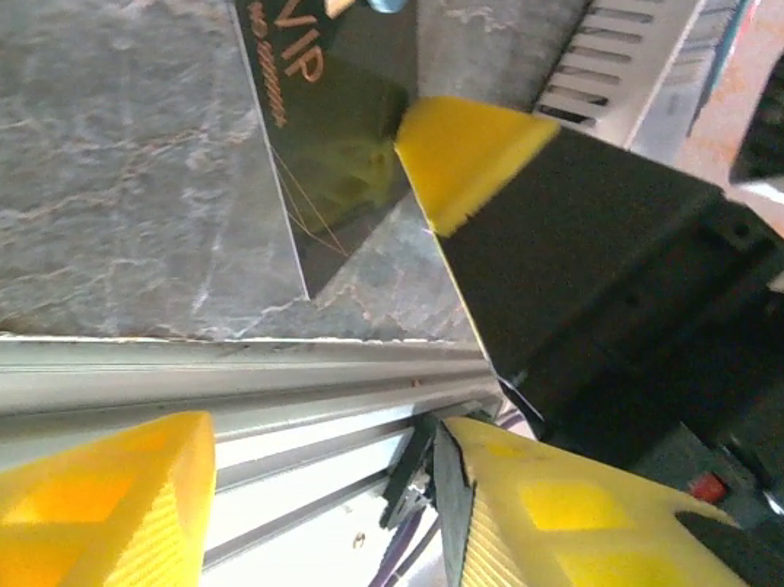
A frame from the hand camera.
> Still short of the black VIP credit card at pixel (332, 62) after the jaws advance 4 cm straight ahead?
Options: No | Yes
Yes
> To line the hand up with the black VIP credit card, how far left or right, and how far up or down?
Options: right: 0.0 cm, down: 5.3 cm | right: 0.0 cm, up: 5.3 cm
right: 0.0 cm, up: 5.3 cm
